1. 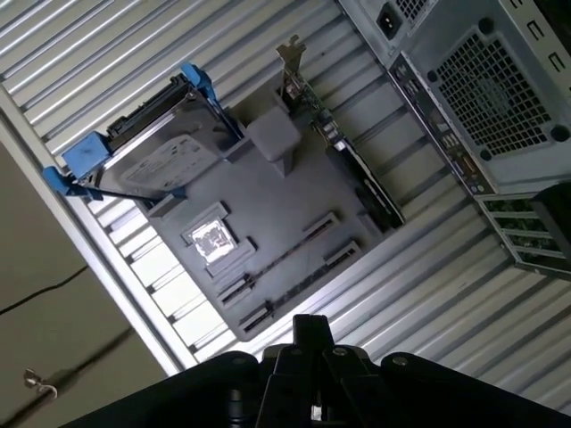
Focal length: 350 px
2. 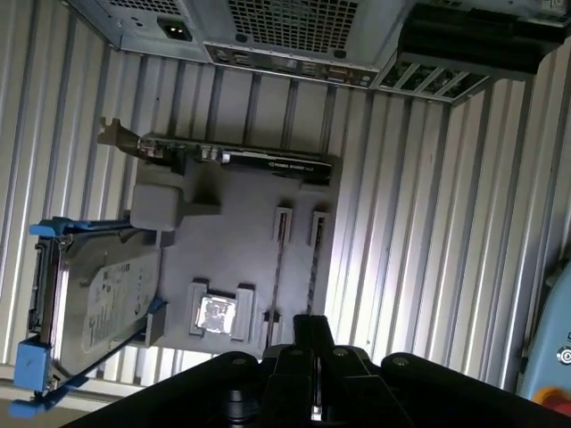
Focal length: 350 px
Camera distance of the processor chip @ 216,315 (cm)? 34.6 cm
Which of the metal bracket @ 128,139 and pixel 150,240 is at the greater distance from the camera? Pixel 150,240
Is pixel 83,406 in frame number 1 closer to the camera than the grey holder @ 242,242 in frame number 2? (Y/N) N
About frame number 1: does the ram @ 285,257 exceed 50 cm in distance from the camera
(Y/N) N
